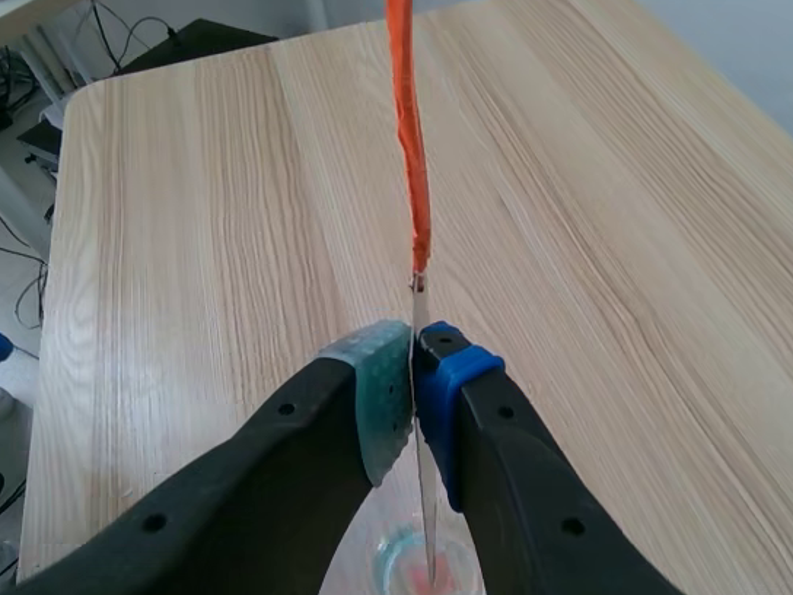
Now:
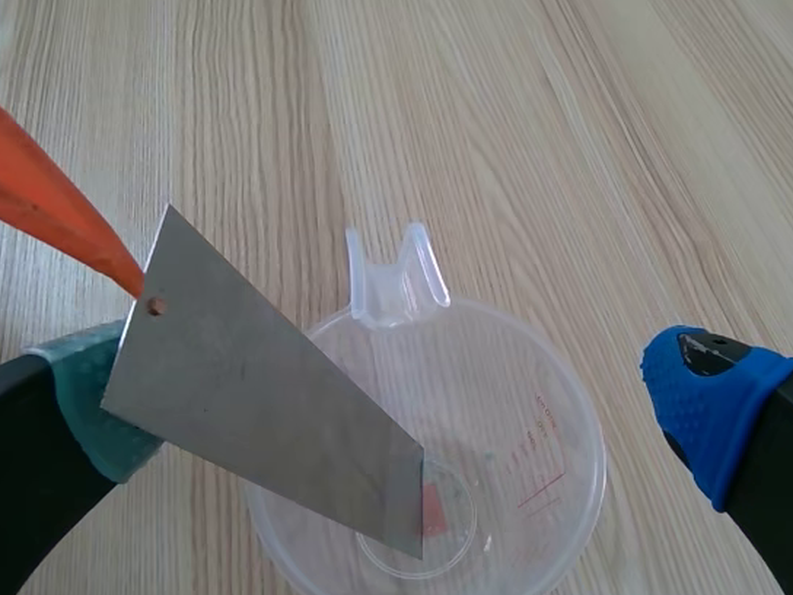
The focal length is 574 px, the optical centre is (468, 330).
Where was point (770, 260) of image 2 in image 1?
[703, 321]
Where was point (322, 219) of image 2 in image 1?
hidden
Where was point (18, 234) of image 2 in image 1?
[117, 403]
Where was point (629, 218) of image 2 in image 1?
[579, 307]
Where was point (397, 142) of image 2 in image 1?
[387, 279]
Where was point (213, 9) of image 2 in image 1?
[236, 197]
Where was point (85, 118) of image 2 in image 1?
[153, 305]
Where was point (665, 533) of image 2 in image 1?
hidden
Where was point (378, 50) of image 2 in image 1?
[364, 205]
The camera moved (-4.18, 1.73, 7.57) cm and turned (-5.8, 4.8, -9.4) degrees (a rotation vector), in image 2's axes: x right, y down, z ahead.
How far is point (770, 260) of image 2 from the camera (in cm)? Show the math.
Match in image 1: (703, 321)
Lens distortion: small
Corrected for the turn = (703, 321) rotated by (5.8, -4.8, 9.4) degrees = (652, 298)
Shift in x = 652 - 770 = -118 px
Pixels from centre = 652 - 468 = 184 px
Depth = (focal length * move right - pixels from centre * move ahead) / shift = (574 * (-4.18) - 184 * 7.57) / (-118) = (-2399.32 - 1392.88) / (-118) = -3792.2 / (-118) = 32.1 cm
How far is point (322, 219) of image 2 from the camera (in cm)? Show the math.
Match in image 1: hidden, so can't triangulate
Depth by eye ~ 29.5 cm
